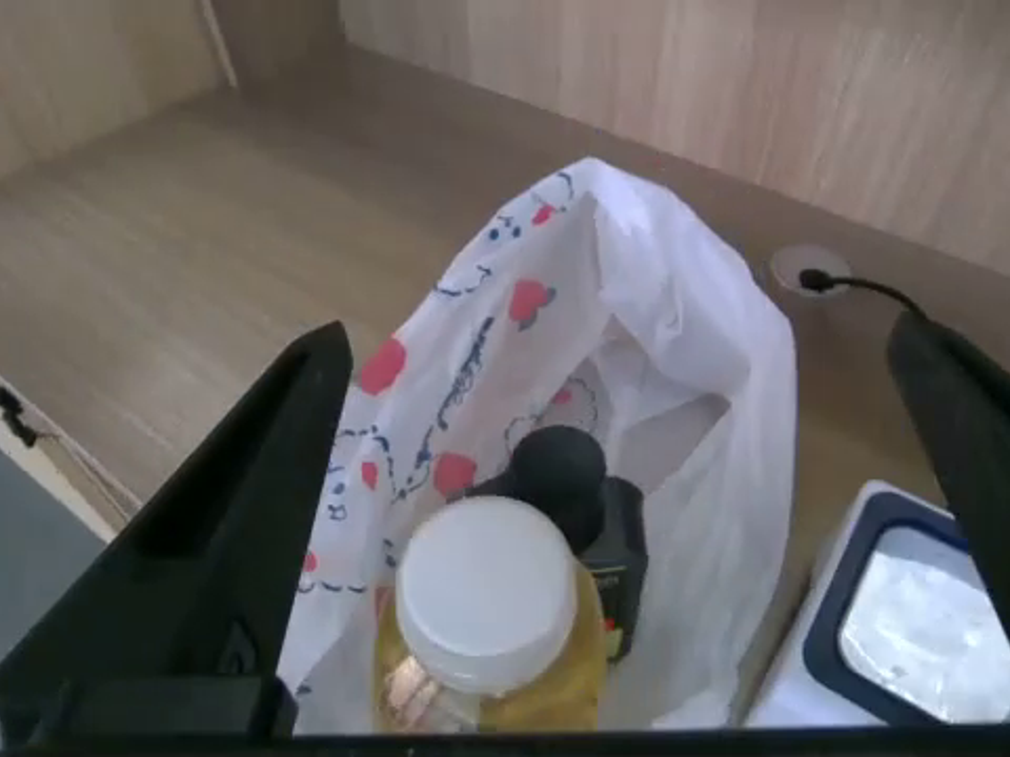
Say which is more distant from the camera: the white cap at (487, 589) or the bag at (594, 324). the bag
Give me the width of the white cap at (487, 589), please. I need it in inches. approximately 1.4 inches
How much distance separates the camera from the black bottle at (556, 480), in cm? approximately 21.6 centimetres
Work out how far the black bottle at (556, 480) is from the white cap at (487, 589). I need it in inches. approximately 3.1 inches
